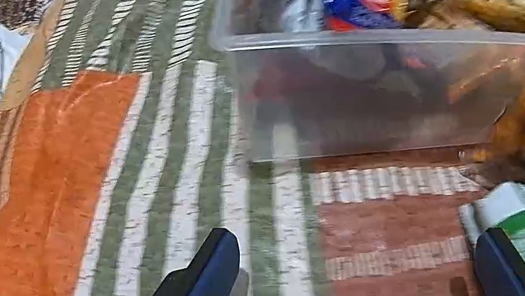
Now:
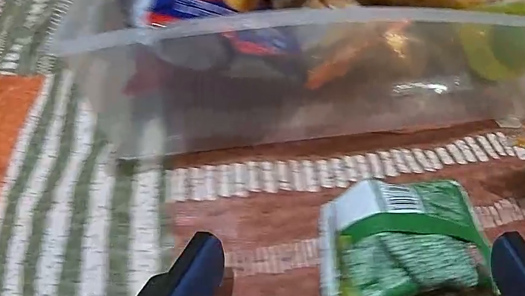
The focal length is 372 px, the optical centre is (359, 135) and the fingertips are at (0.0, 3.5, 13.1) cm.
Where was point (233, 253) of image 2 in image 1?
[384, 252]
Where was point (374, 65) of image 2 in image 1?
[496, 83]
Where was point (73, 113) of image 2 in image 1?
[184, 113]
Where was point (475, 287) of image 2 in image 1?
out of view
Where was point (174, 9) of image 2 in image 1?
[350, 17]
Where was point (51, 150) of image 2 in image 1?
[160, 151]
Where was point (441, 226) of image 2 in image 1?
out of view
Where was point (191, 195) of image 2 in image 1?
[338, 197]
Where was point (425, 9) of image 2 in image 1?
out of view
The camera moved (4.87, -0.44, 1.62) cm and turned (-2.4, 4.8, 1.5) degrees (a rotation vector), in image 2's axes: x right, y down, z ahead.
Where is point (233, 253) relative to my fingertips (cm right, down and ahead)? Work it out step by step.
Match in image 1: (384, 252)
Lens distortion: too large to triangulate
Estimated depth ≈ 13.2 cm
Right of the camera ≈ -4.8 cm
Down from the camera ≈ 4.5 cm
Offset = (right, down, depth) - fingertips = (-4.8, 4.5, 13.2) - (0.0, 3.5, 13.1) = (-4.8, 1.0, 0.1) cm
If I closed now, would that point be between the fingertips? maybe
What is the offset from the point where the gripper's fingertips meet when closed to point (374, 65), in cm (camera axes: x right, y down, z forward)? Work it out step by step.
Match in image 1: (496, 83)
Lens distortion: too large to triangulate
Estimated depth ≈ 14.5 cm
Right of the camera = (x - centre x) × depth / focal length = (374 - 359) × 14.5 / 372 = 0.6 cm
Down from the camera = (y - centre y) × depth / focal length = (65 - 135) × 14.5 / 372 = -2.7 cm
Offset = (right, down, depth) - fingertips = (0.6, -2.7, 14.5) - (0.0, 3.5, 13.1) = (0.6, -6.2, 1.4) cm
If I closed now, would that point be between the fingertips? no
